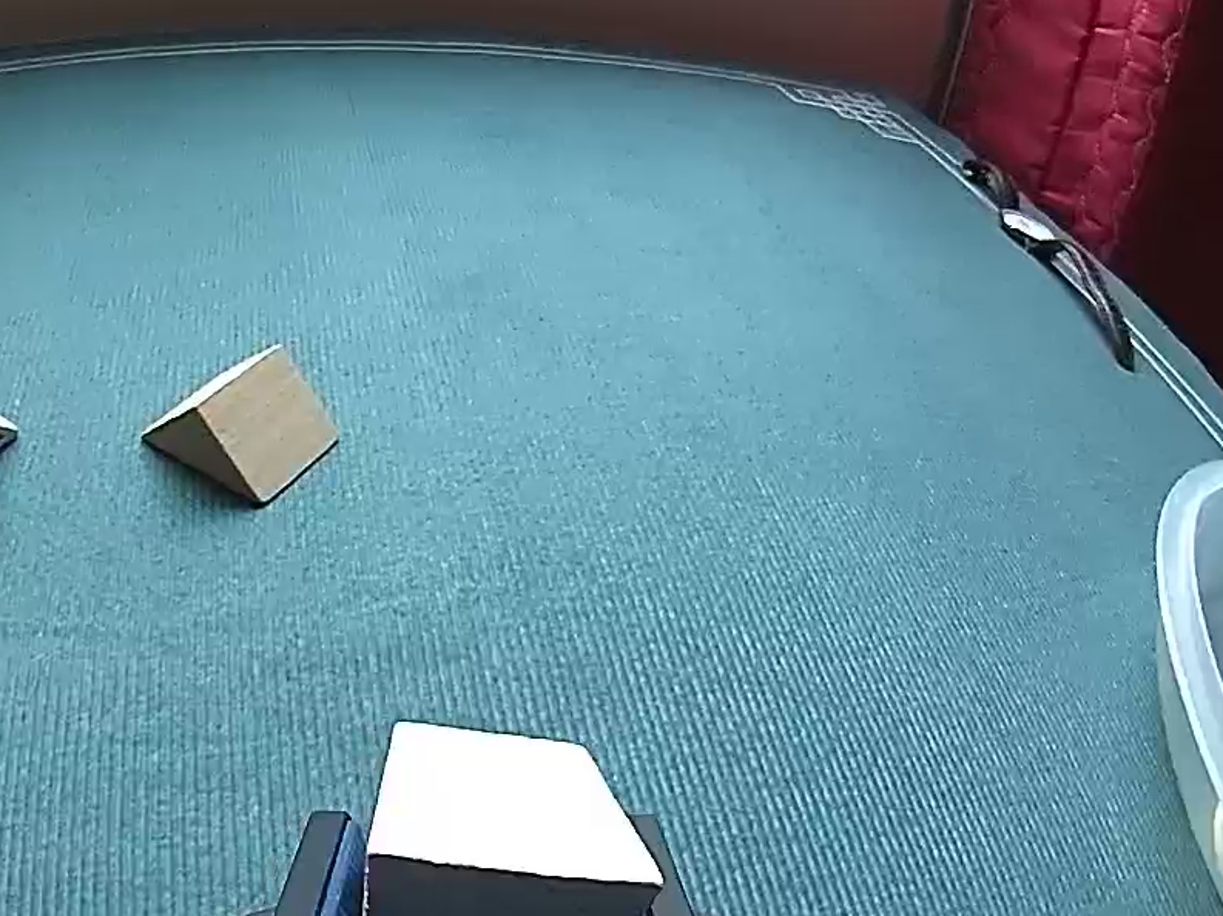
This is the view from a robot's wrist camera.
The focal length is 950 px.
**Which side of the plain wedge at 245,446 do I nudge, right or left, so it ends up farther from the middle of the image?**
Right.

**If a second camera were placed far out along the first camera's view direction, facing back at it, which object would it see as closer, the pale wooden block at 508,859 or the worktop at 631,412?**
The worktop.

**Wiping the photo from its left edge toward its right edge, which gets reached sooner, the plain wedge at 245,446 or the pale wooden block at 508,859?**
The plain wedge.

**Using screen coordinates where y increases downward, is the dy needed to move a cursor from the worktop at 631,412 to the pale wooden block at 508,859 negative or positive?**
Positive.

